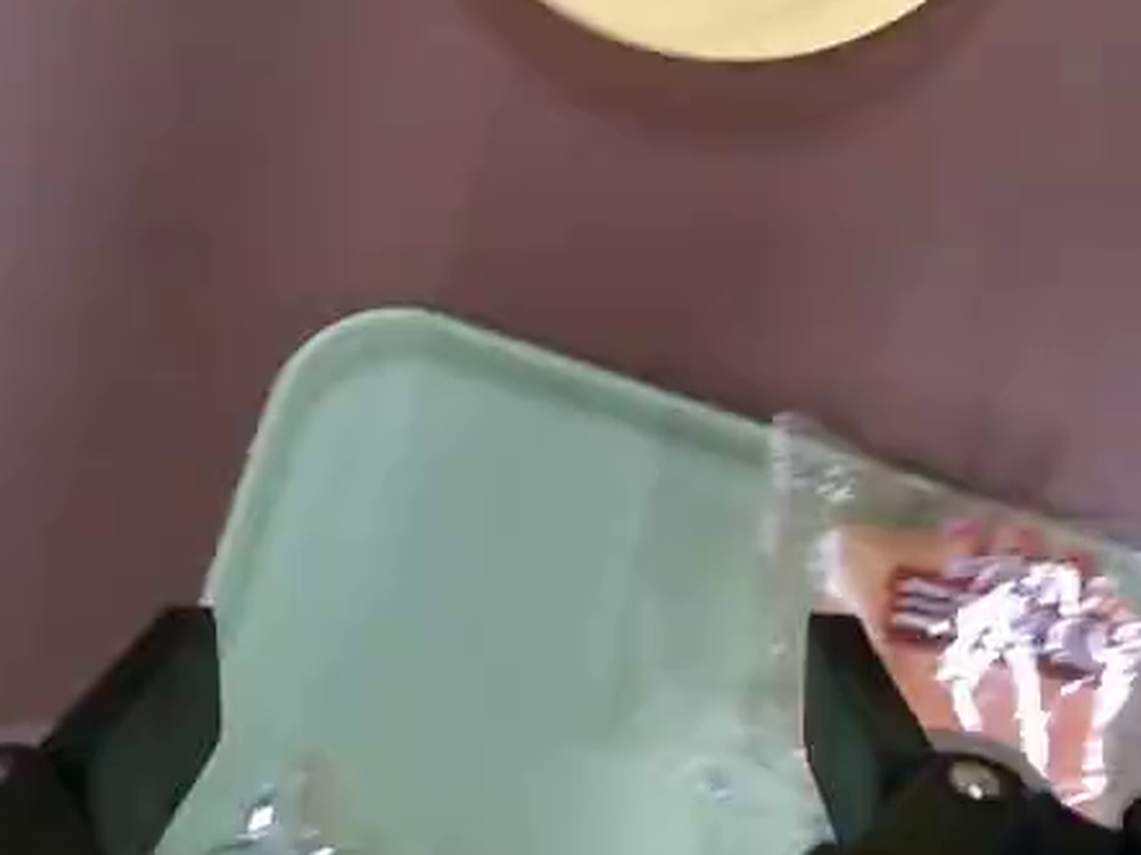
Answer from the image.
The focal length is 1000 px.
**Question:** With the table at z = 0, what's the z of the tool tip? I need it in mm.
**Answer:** About 127 mm.

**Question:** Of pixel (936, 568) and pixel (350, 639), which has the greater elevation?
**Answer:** Pixel (936, 568).

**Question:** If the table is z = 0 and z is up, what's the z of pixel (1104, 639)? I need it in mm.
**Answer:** About 32 mm.

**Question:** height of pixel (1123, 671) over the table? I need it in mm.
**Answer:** About 28 mm.

